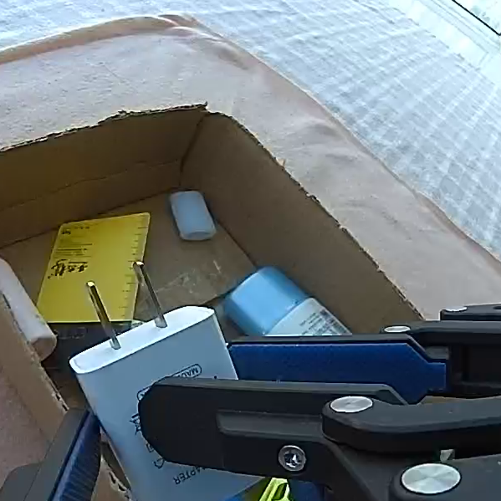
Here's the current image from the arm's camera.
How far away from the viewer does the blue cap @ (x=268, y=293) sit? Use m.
roughly 0.266 metres
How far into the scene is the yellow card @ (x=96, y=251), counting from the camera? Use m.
roughly 0.262 metres
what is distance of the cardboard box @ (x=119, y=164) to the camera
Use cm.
roughly 28.0 centimetres
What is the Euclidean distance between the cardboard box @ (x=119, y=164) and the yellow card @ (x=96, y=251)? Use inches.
roughly 2.1 inches
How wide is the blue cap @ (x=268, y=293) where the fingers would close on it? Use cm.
roughly 3.8 centimetres
